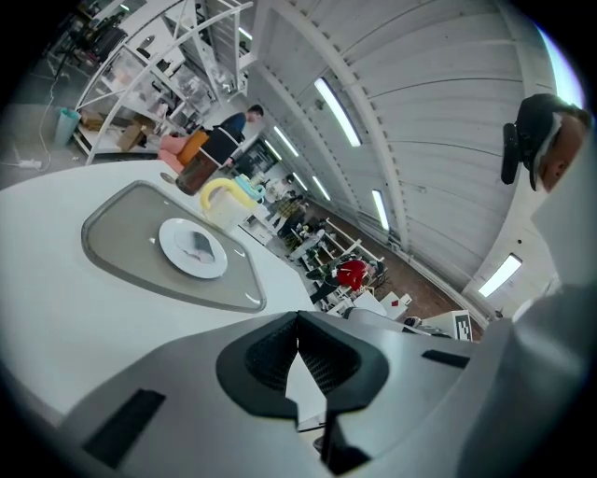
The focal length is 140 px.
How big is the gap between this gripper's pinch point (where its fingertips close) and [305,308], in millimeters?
460

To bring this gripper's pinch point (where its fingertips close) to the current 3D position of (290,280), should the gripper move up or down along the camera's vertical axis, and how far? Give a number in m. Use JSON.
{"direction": "down", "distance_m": 0.126}

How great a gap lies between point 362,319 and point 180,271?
27.4cm

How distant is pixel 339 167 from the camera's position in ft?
12.114

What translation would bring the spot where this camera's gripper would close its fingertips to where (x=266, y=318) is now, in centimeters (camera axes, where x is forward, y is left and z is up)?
(-2.1, 2.9, 0.0)

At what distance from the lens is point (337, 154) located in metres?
3.274

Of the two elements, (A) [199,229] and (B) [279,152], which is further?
(B) [279,152]

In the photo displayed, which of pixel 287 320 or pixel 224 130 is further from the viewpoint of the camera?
pixel 224 130

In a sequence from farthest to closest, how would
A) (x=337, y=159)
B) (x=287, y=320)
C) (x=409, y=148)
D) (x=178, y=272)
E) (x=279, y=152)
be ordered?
(x=279, y=152)
(x=337, y=159)
(x=409, y=148)
(x=178, y=272)
(x=287, y=320)

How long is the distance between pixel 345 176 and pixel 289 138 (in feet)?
7.358

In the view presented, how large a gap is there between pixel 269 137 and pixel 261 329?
547.8cm

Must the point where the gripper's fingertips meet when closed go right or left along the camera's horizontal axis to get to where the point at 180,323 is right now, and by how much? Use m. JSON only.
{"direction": "left", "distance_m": 0.164}

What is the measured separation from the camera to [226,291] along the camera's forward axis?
10.04 inches

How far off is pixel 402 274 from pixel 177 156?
5083 millimetres

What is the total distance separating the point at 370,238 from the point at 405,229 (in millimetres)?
1328

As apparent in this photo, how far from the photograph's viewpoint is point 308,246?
371.0 cm

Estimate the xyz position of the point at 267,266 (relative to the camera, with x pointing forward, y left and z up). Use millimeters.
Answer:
(518, 113, -97)

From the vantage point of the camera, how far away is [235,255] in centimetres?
38.5

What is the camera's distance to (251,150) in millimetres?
4207

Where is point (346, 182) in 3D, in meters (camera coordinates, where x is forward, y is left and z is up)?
(3.946, -1.476, 1.754)

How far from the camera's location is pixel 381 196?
2.592 metres

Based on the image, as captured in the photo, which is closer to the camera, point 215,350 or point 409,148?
point 215,350

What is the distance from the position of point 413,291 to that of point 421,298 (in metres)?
0.248

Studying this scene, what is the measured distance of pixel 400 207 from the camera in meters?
2.609

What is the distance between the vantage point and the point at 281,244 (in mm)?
3998

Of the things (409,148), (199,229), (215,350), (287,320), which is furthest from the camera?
(409,148)

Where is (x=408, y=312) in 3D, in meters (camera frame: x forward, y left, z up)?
(2.640, -2.632, -1.706)
